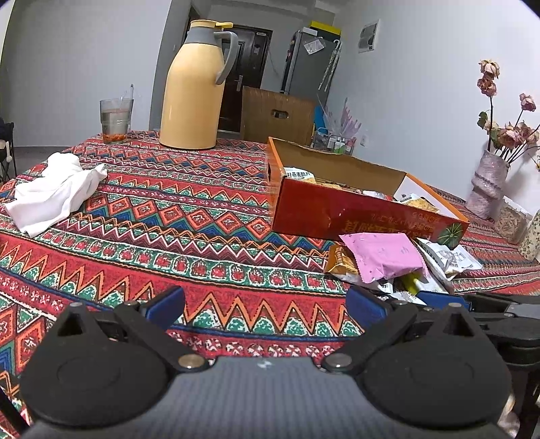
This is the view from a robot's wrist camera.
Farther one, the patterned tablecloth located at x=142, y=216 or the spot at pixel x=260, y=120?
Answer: The spot at pixel x=260, y=120.
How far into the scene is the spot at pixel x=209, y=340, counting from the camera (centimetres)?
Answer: 15.7 cm.
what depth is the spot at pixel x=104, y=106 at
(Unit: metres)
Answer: 0.437 m.
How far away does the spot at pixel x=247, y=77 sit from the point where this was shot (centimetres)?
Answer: 406.4 cm.
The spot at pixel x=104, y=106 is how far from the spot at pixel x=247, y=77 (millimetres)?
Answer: 4380 mm.
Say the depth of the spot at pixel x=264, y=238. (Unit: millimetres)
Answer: 281 mm.
